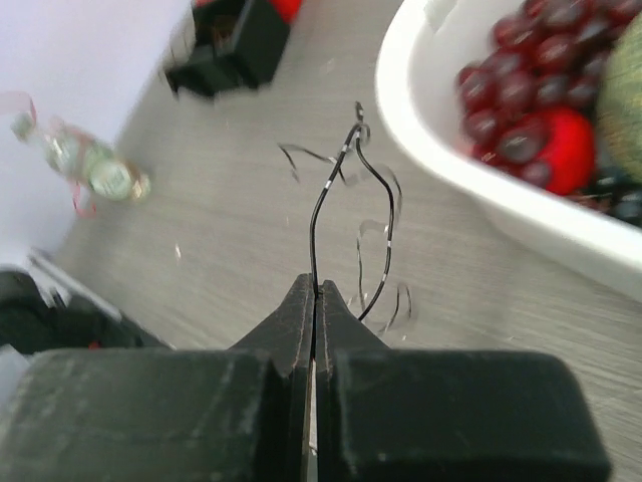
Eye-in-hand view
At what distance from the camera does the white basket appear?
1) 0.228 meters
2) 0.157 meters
1
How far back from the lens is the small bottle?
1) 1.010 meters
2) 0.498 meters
2
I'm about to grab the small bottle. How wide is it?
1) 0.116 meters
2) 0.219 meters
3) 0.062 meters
3
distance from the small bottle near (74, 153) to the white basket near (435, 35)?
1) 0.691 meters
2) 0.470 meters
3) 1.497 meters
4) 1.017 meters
2
